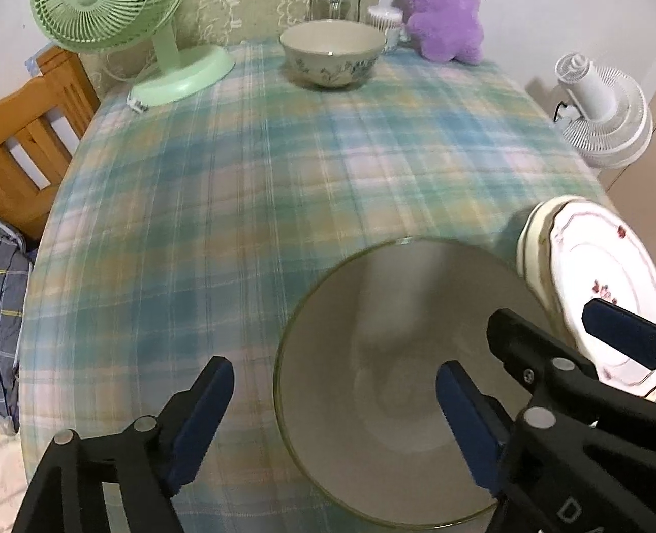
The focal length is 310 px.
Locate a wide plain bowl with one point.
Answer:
[396,380]

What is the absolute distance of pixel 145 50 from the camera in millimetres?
392

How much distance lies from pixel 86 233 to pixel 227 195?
0.160 metres

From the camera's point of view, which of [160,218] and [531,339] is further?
[160,218]

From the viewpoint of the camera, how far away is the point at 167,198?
0.871ft

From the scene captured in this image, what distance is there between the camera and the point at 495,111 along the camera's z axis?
348 millimetres

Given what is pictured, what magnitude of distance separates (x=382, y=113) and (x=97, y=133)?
397 mm

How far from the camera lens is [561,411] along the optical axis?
0.058 meters

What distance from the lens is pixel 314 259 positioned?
235mm

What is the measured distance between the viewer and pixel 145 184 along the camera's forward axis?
0.276 meters

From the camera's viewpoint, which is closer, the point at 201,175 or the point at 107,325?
the point at 107,325

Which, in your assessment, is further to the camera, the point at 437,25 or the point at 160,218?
the point at 437,25

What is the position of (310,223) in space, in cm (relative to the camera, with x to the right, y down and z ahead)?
(-1.4, -3.5, 25.0)

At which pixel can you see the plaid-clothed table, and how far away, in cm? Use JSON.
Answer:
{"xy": [279, 187], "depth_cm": 26.9}

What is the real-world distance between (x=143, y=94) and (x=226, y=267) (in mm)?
339

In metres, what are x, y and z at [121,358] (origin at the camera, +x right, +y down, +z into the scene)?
(-0.159, 0.069, 0.194)

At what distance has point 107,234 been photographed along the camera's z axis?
24.7cm

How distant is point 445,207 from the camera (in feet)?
0.857

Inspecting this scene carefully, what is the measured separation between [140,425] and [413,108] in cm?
38.8
